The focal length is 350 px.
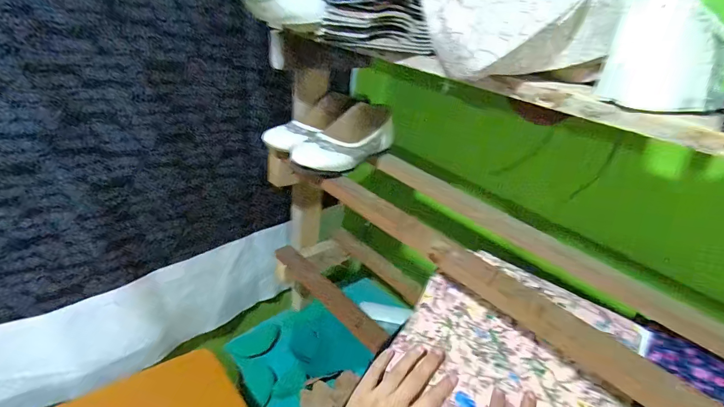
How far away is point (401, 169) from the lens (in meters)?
0.671

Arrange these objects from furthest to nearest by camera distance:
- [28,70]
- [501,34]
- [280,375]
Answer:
[280,375], [28,70], [501,34]

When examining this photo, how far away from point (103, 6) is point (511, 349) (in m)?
0.689

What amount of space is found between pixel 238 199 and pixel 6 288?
0.379 m

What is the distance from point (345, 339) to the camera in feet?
2.674

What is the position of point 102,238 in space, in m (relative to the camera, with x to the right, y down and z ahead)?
(-0.431, 0.058, 0.576)

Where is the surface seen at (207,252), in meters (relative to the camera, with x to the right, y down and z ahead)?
(-0.332, 0.105, 0.742)

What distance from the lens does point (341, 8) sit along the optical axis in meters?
0.406

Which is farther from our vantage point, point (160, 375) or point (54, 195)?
point (160, 375)

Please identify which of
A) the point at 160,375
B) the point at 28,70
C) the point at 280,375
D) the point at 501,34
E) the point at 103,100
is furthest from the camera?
the point at 280,375

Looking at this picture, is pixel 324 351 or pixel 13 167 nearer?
pixel 13 167

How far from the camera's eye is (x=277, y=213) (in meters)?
0.836

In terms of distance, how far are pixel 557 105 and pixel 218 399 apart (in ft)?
2.449

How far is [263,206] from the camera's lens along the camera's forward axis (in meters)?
0.798

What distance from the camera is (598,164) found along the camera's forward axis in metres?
0.668

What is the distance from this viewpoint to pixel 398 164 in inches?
26.36

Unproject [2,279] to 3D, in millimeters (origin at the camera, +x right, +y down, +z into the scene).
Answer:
(-549, 116, 528)

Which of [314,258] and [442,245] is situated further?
[314,258]

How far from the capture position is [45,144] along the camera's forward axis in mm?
482

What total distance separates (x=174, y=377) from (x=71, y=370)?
0.214m

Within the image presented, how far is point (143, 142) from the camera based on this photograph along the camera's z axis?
0.560 metres

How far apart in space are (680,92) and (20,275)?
838 mm

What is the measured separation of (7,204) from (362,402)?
0.552 meters
